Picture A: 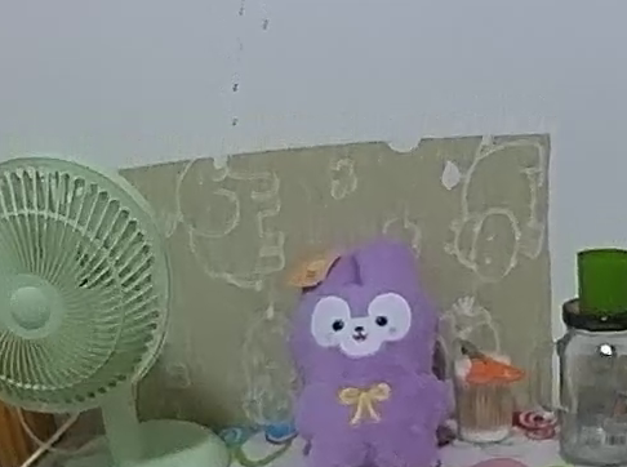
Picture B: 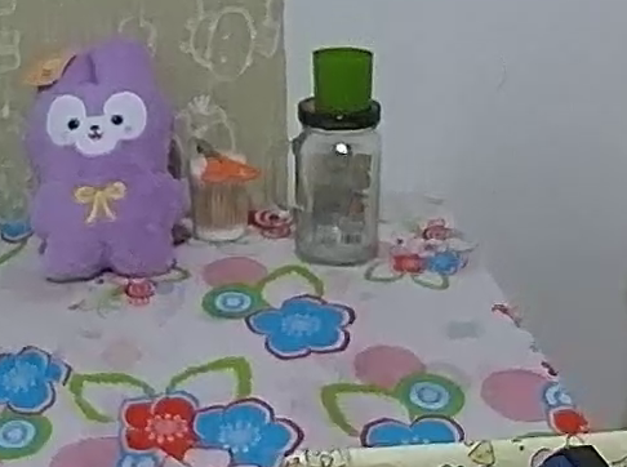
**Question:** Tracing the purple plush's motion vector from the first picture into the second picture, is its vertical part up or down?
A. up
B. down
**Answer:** A.

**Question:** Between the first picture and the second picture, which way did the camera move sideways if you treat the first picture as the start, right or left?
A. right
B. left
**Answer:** A.

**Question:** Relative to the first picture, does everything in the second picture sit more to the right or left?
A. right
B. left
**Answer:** B.

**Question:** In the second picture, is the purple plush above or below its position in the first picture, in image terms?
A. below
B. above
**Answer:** B.

